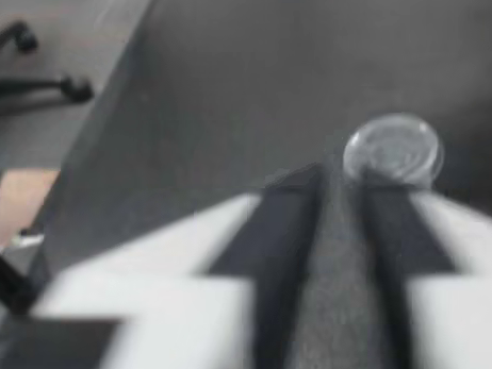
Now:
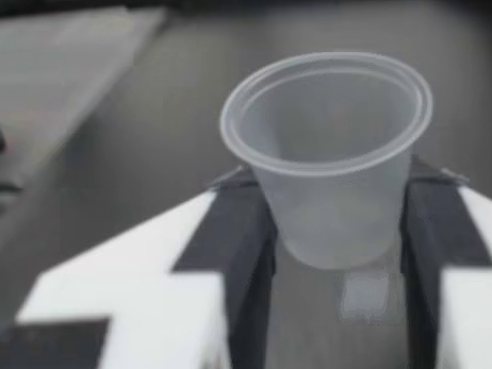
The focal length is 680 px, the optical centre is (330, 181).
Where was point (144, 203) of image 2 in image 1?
[212, 104]
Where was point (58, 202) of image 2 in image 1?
[139, 110]
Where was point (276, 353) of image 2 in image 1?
[341, 217]
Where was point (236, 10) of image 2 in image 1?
out of view
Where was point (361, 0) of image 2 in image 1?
out of view
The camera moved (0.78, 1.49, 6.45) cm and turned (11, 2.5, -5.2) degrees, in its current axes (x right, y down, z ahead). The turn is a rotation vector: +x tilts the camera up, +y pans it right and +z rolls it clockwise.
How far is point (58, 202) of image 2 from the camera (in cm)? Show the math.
In image 1: (139, 110)
Lens distortion: small
Without the rotation = (139, 110) rotated by (-11, -2.5, 5.2) degrees = (109, 222)
Shift in x = 109 - 58 = 51 px
Pixels from centre = 109 - 330 = -221 px
Depth = (focal length * move right - pixels from centre * move ahead) / shift = (680 * 0.78 - (-221) * 6.45) / 51 = (530.4 - (-1425.45)) / 51 = 1955.85 / 51 = 38.4 cm
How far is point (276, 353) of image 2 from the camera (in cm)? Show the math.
In image 1: (341, 217)
Lens distortion: small
Without the rotation = (341, 217) rotated by (-11, -2.5, 5.2) degrees = (302, 350)
Shift in x = 302 - 276 = 26 px
Pixels from centre = 302 - 330 = -28 px
Depth = (focal length * move right - pixels from centre * move ahead) / shift = (680 * 0.78 - (-28) * 6.45) / 26 = (530.4 - (-180.6)) / 26 = 711 / 26 = 27.3 cm
